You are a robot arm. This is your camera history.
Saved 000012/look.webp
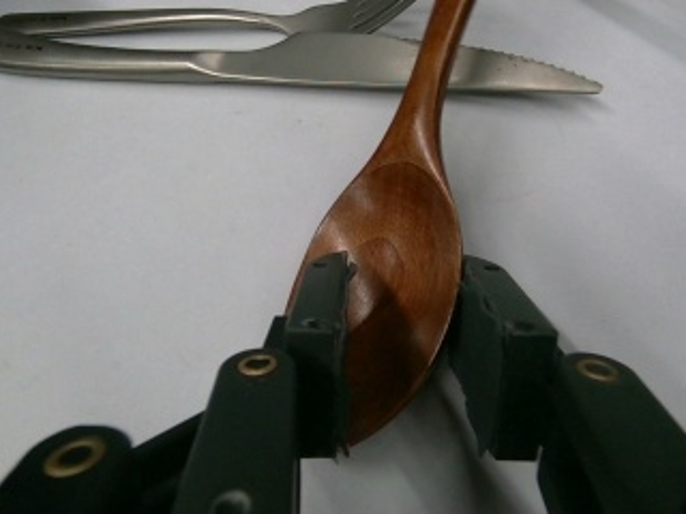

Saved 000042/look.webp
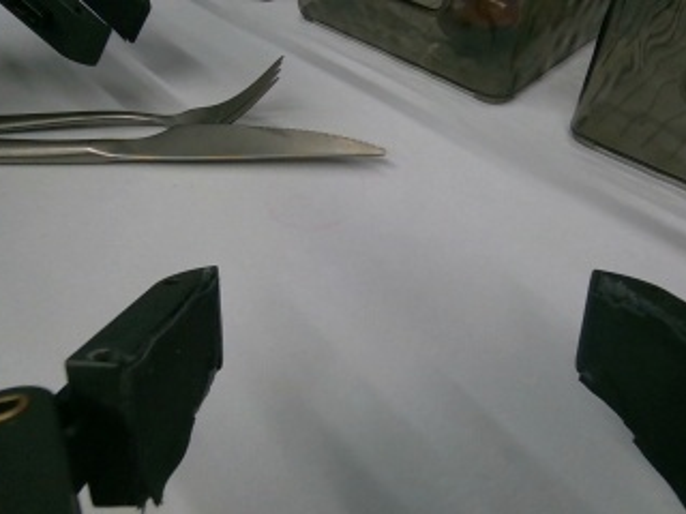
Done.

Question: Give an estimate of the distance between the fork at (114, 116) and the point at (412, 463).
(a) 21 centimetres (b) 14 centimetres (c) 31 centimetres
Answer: (a)

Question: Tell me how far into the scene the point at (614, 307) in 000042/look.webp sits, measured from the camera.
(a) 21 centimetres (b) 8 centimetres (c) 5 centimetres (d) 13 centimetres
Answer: (b)

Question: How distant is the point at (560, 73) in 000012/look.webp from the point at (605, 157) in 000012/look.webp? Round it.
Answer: 3 centimetres

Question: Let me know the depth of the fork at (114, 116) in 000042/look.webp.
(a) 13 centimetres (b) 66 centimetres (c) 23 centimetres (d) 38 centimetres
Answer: (c)

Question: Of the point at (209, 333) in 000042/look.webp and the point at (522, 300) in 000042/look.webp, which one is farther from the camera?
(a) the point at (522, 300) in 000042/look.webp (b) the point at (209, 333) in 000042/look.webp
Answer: (a)

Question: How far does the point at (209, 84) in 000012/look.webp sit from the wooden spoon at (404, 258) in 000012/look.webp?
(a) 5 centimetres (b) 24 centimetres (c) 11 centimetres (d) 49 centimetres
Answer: (c)

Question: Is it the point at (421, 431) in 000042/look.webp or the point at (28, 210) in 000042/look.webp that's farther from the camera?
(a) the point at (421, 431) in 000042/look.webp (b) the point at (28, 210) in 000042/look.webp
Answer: (b)

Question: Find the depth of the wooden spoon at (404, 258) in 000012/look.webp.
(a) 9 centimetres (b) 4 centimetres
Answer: (a)

